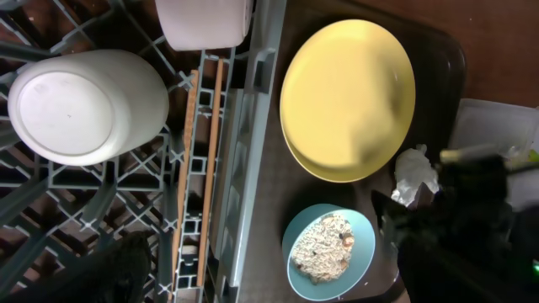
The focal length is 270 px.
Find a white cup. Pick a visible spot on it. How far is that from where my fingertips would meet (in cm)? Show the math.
Where the fingertips would meet: at (269, 249), depth ≈ 9.5 cm
White cup: at (88, 98), depth ≈ 13.8 cm
Forward = object depth − fingertip depth = 13.8 − 9.5 = 4.3 cm
Right of the fingertips ≈ -9.2 cm
Down from the fingertips ≈ -6.1 cm
Total distance = √(forward² + right² + down²) = √(4.3² + (-9.2)² + (-6.1)²) = 11.8 cm
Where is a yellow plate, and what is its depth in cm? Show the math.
Position in the image: (349, 92)
Edge pixels: (347, 20), (347, 181)
Apparent size = 181 − 20 = 161 px
Physical size ≈ 18.5 cm
Depth = focal length × physical size / apparent size = 270 × 18.5 / 161 = 31.0 cm
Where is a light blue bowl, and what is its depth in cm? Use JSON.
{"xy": [317, 209], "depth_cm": 32.9}
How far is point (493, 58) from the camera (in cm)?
40.7
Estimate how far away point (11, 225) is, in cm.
23.0
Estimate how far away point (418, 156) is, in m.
0.378
